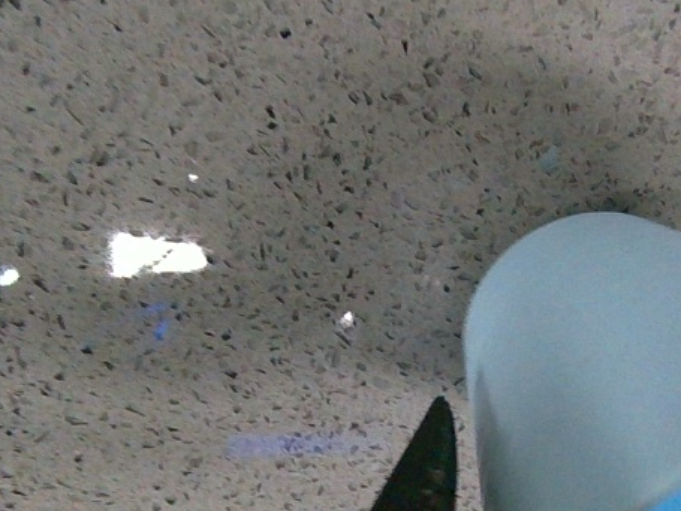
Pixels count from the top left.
Operator: Give the distance from the end effector fingertips to the cup at <636, 406>. Use centimetres. Round it.
Robot: 4 cm
